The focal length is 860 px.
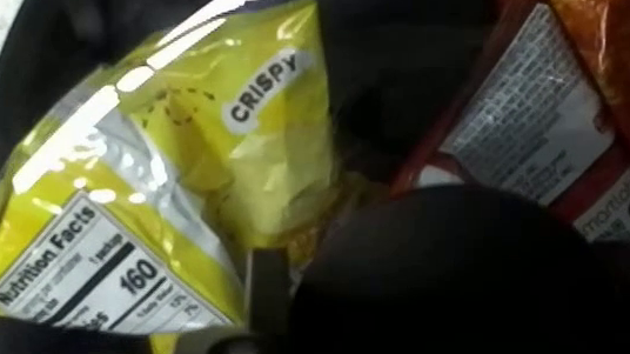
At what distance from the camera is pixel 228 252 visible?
0.685ft

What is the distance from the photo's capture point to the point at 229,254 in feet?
0.685

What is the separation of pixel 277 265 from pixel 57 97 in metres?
0.092

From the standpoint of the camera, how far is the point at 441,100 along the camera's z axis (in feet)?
0.739

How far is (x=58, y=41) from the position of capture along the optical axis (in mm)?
219

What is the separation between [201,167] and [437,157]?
6.1cm

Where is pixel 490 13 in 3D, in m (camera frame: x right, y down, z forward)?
(0.045, -0.042, 0.224)

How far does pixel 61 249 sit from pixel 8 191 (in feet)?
0.061

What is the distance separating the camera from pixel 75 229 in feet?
0.662

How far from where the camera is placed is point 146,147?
0.658ft

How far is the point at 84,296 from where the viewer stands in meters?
0.208

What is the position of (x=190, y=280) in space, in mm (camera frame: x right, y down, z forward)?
(-30, 25, 206)

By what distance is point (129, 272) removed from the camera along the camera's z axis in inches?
8.08

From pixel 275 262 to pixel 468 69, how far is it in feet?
0.306

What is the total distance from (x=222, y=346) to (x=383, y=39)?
12.6cm

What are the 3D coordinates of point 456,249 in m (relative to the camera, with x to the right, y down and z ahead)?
(0.025, 0.013, 0.150)

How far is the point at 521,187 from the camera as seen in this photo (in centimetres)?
22.1

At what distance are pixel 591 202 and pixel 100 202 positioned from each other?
12.3 centimetres
